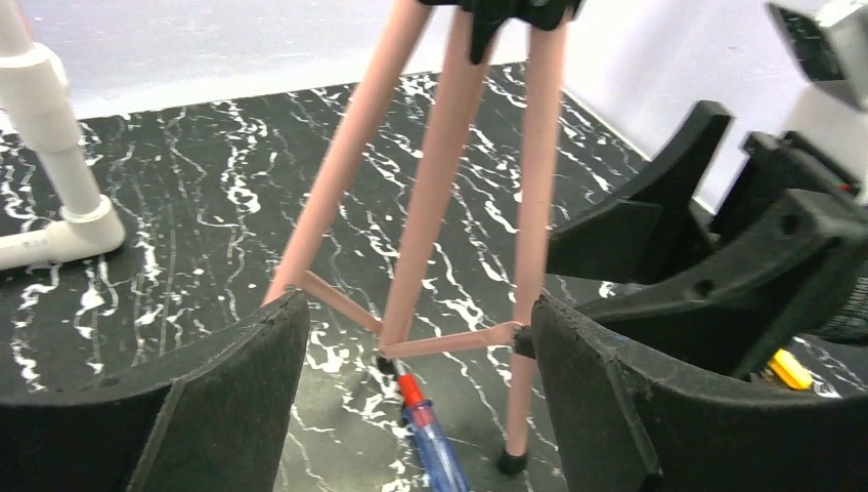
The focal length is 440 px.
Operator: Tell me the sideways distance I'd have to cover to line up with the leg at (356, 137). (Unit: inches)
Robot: 1.0 inches to the left or so.
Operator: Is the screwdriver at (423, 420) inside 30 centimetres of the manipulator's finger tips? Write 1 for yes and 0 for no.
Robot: 1
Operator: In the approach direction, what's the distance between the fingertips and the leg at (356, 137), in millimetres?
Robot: The leg at (356, 137): 62 millimetres.
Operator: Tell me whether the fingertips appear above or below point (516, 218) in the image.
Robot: The fingertips appear below point (516, 218) in the image.
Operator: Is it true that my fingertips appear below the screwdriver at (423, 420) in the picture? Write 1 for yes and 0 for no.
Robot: 0.
